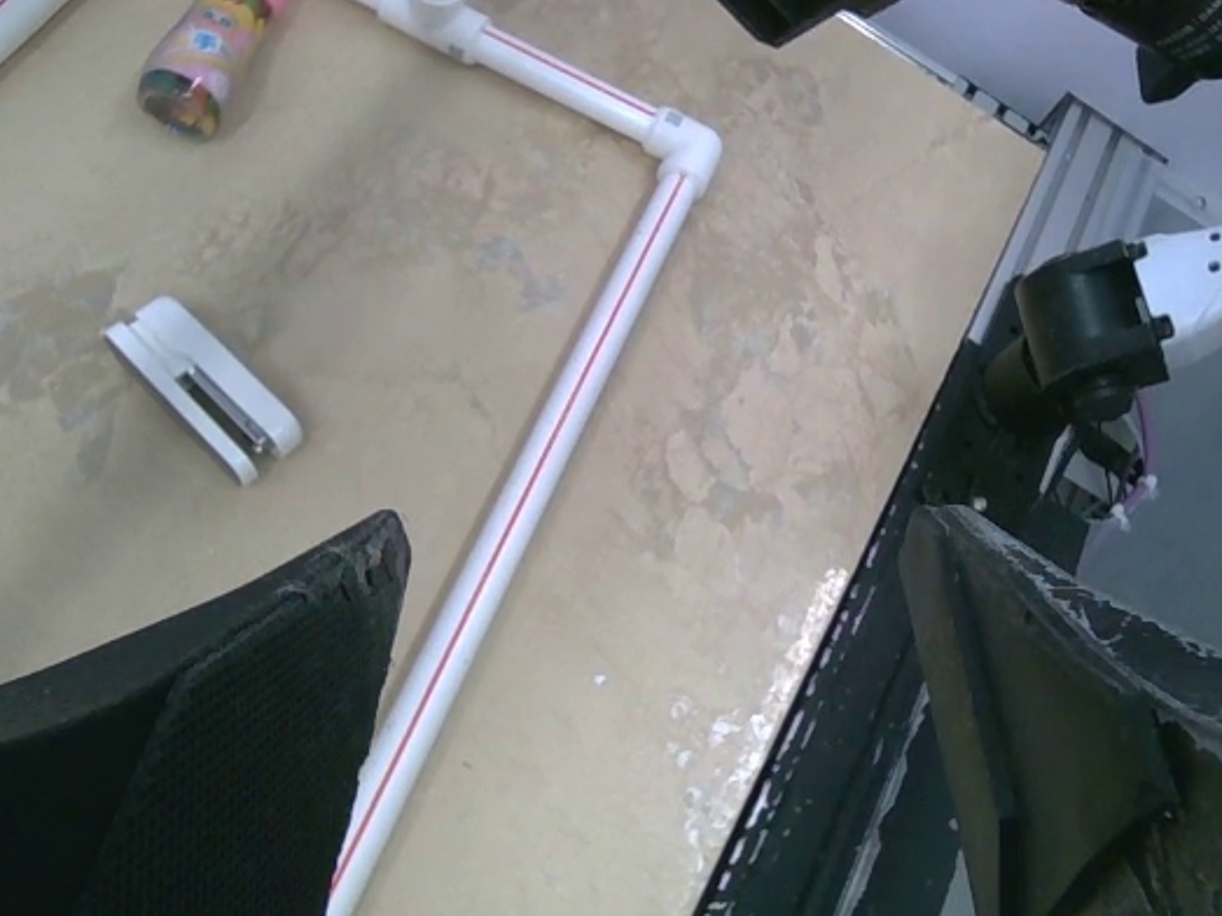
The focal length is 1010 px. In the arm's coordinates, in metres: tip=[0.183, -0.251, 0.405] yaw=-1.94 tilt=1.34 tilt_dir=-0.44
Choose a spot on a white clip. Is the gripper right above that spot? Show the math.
White clip: pixel (185, 365)
Where the gripper would land: (483, 792)
Error right in the image ≈ -0.170 m
Error up in the image ≈ 0.186 m
Image right, in the arm's axes = (cos(yaw), sin(yaw)) = (cos(-1.94), sin(-1.94)) = (-0.361, -0.933)
Image up, in the arm's axes = (-sin(yaw), cos(yaw)) = (0.933, -0.361)
Move = error right * image right + error up * image up = -0.170 * (-0.361, -0.933) + 0.186 * (0.933, -0.361) = (0.235, 0.091) m
Goal = tip + move = (0.183, -0.251) + (0.235, 0.091) = (0.418, -0.160) m
Length of the move = sqrt(0.235^2 + 0.091^2) = 0.252 m
Lined up (within 0.02 m)? 0.252 >= 0.02, so no
